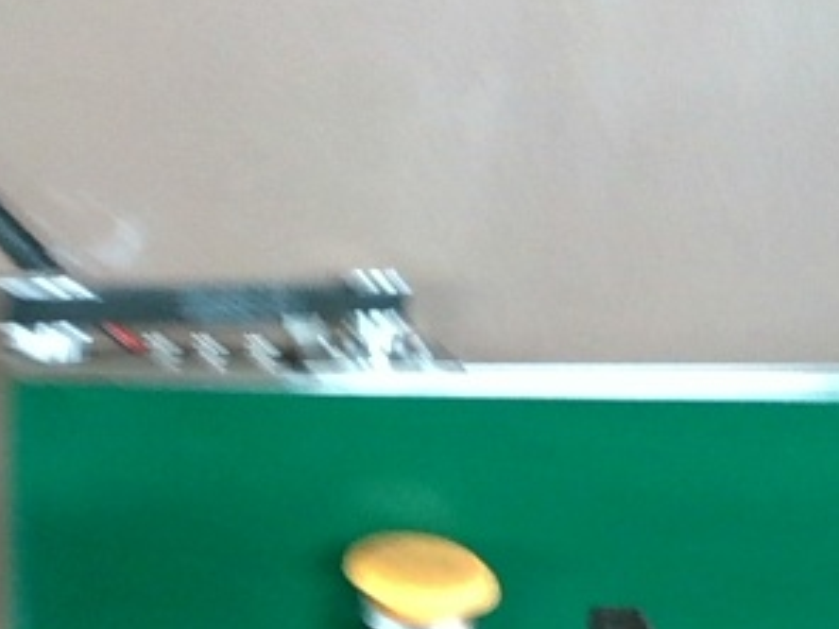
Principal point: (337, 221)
(1) Roughly where is the yellow-orange-capped button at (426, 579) relative to the camera, in centimeters? Use x forward, y left, z up for the axes and give x, y, z.
Solution: 31.2, -2.5, -10.2
